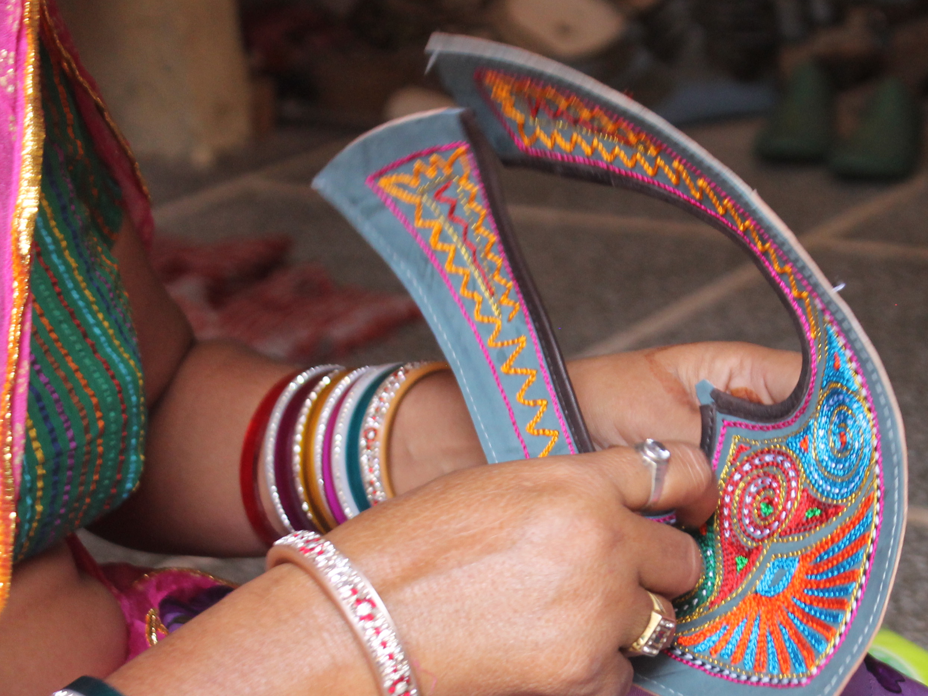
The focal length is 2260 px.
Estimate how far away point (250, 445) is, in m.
0.831
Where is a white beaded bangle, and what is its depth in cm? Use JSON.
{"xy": [364, 629], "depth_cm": 64.1}
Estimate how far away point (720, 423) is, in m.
0.756
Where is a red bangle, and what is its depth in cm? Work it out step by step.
Position in the image: (254, 460)
Edges: (254, 532), (276, 382)
Size in pixels = sqrt((276 - 254)^2 + (532 - 382)^2) = 152 px
Actual size: about 5.6 cm
Depth = focal length * actual size / size in pixels = 2260 * 5.6 / 152 = 83.3 cm
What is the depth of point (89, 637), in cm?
75.2
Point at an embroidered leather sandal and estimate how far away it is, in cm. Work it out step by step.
Position in the image: (525, 399)
Edges: (430, 45), (866, 644)
Size in pixels = sqrt((866 - 430)^2 + (644 - 45)^2) = 741 px
Actual size: about 23.9 cm
Depth = focal length * actual size / size in pixels = 2260 * 23.9 / 741 = 72.9 cm
